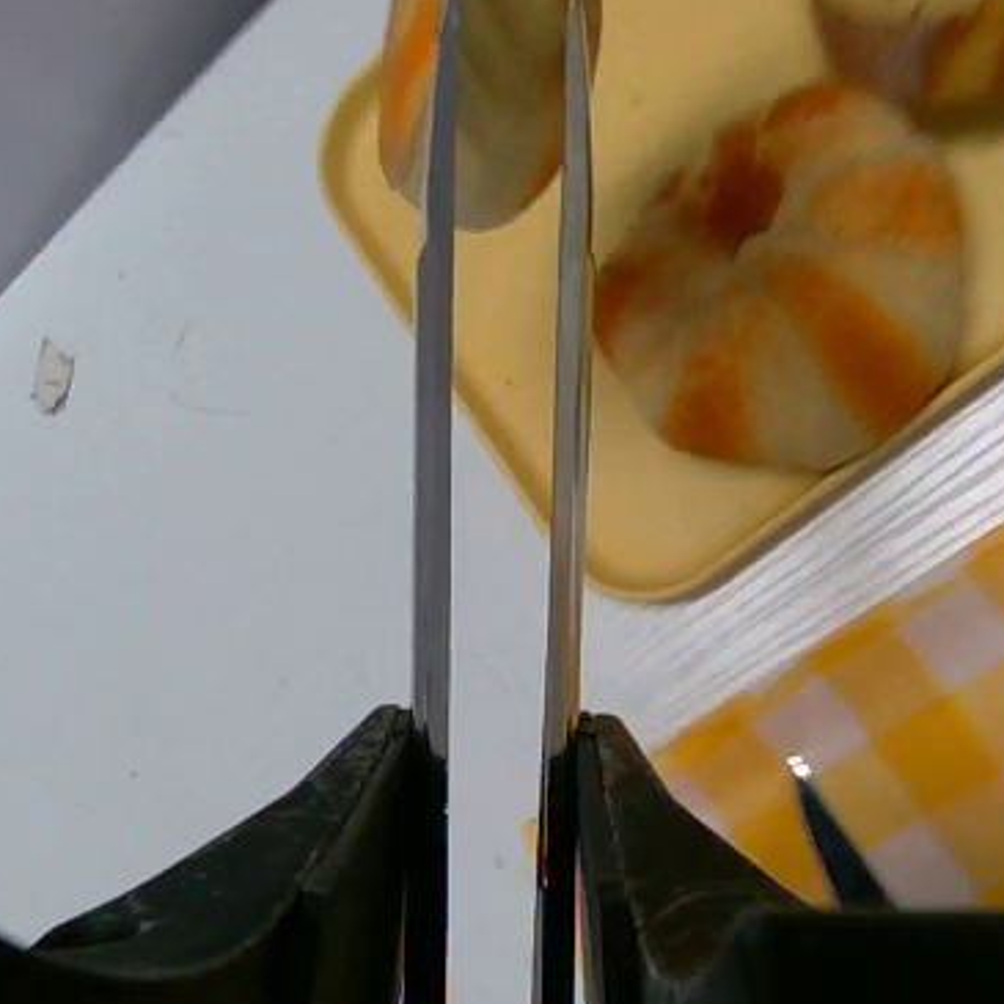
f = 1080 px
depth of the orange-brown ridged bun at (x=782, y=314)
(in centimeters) 28.1 cm.
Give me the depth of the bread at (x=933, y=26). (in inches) 10.7 in.
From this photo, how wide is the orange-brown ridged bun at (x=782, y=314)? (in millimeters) 102 mm.
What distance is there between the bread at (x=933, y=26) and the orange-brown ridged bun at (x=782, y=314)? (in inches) 3.2 in.
